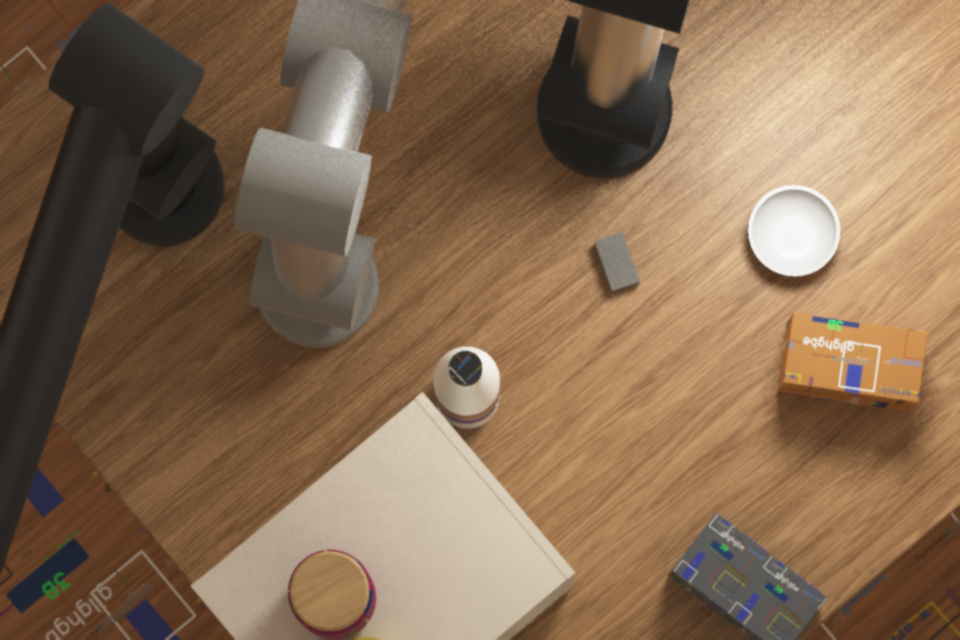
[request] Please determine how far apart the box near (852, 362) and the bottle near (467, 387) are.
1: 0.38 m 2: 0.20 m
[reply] 1: 0.38 m
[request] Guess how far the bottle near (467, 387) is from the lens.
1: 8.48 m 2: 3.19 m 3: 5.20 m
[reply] 2: 3.19 m
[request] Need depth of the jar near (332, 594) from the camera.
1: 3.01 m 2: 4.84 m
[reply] 1: 3.01 m
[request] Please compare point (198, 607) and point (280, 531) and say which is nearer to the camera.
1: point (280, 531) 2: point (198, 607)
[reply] 1: point (280, 531)
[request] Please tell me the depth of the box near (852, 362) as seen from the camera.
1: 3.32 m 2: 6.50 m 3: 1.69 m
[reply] 1: 3.32 m
